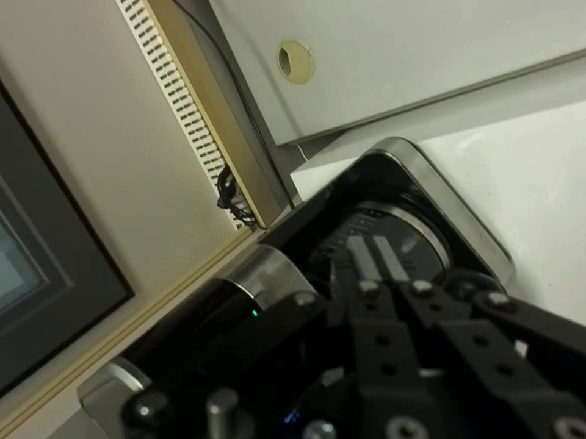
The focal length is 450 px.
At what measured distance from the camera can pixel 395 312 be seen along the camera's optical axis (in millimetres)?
126

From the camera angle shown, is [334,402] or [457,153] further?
[457,153]

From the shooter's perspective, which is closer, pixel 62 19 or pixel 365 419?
pixel 365 419

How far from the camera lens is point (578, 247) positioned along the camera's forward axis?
42.1 centimetres

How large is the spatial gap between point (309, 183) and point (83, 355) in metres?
0.365

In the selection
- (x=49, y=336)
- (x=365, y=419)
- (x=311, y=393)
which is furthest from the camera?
(x=49, y=336)

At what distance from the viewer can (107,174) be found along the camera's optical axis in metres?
0.607

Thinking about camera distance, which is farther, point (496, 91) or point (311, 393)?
point (496, 91)

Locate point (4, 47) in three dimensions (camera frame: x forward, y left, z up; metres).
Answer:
(0.531, 0.344, 0.205)

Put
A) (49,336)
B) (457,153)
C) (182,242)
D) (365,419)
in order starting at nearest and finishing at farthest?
(365,419), (457,153), (49,336), (182,242)

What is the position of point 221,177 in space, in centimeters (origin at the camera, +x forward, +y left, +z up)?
(68.1, 10.9, 6.5)

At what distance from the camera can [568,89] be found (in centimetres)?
38.7

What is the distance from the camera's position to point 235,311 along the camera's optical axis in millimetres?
300

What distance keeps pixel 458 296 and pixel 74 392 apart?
1.426 feet

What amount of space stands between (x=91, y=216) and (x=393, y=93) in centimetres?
42.9

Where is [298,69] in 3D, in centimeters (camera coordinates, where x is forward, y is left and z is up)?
(64.6, -0.7, 21.7)

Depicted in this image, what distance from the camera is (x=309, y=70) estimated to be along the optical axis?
2.084ft

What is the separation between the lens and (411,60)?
55.5cm

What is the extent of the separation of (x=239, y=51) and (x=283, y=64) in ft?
0.268

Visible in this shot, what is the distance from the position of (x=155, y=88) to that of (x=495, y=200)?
19.20 inches

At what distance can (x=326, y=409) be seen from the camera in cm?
8.8

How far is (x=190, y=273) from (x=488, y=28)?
19.87 inches

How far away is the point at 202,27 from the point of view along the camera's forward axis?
0.628m
